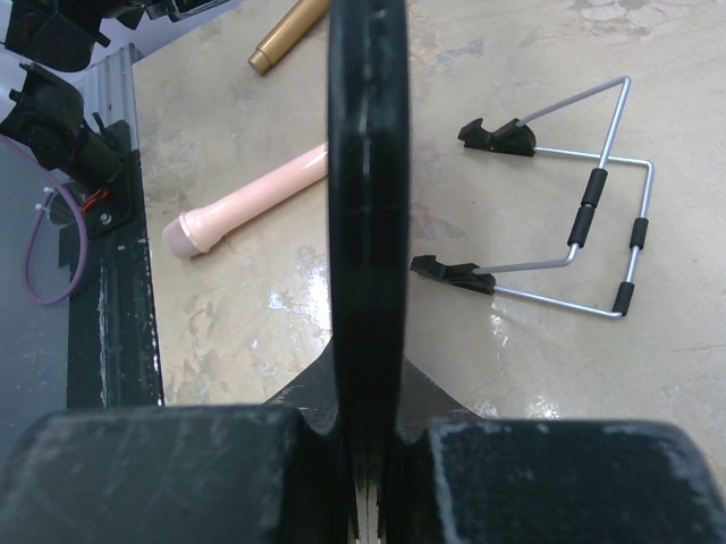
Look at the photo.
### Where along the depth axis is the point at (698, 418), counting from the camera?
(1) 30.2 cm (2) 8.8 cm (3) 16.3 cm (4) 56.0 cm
1

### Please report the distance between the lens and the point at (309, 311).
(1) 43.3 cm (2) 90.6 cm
1

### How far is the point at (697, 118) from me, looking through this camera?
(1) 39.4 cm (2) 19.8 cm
1

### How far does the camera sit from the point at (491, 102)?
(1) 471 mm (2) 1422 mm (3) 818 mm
1

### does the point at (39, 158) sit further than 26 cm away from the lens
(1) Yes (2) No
1

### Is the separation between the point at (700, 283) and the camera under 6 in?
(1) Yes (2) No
2

